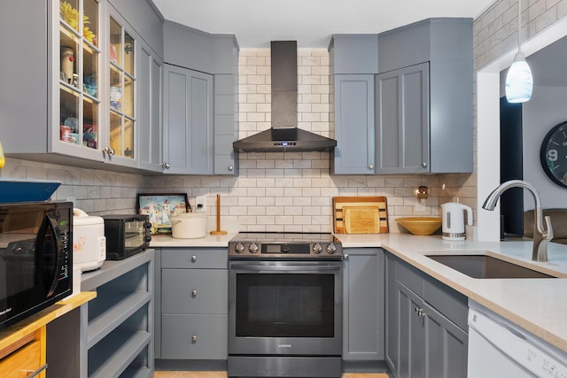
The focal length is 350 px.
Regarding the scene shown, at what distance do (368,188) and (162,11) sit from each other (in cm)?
213

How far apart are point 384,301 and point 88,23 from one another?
241cm

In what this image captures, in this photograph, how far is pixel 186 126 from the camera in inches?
109

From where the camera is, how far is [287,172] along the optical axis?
3121mm

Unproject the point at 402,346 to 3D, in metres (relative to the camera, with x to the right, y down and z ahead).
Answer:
(0.72, 0.95, 2.13)

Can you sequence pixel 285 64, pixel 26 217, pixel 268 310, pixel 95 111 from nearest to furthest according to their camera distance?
pixel 26 217, pixel 95 111, pixel 268 310, pixel 285 64

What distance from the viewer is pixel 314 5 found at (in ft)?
7.85

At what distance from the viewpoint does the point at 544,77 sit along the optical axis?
368 cm

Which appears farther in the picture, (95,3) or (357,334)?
(357,334)

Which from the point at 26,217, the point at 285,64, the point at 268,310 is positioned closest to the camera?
the point at 26,217

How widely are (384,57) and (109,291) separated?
2553mm

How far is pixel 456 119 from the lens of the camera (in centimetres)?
261

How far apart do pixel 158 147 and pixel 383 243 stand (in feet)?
5.77

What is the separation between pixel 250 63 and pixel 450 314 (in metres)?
2.48

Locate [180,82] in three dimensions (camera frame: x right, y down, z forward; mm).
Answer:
(-795, -819, 2734)

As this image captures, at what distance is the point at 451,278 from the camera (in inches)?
58.1

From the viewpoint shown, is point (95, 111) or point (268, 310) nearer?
point (95, 111)

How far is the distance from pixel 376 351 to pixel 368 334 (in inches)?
5.3

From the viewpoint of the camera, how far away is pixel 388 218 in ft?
10.2

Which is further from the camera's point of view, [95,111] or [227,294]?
[227,294]

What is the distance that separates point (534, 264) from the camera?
1.73 m

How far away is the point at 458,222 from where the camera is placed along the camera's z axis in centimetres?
259

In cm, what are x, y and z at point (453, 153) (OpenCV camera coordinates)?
(125, -26, 261)
